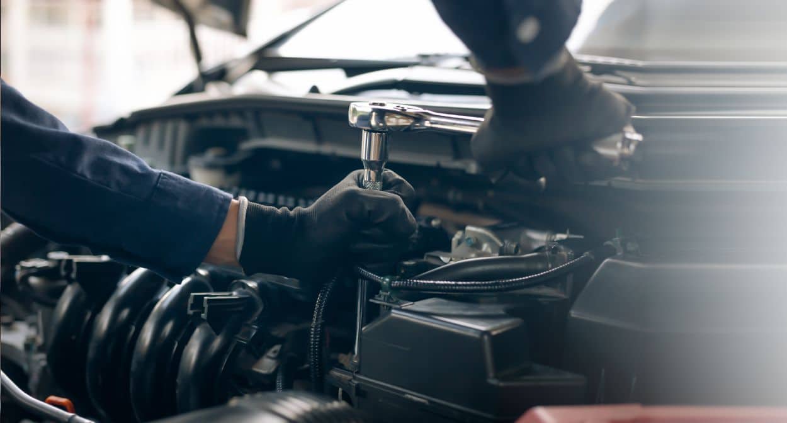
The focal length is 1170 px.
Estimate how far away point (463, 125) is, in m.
1.062
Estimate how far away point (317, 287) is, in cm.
113.1
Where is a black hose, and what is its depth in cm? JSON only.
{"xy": [493, 283], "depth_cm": 103.2}
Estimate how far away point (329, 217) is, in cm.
110.2
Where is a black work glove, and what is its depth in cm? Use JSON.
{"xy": [329, 230], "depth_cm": 110.1}
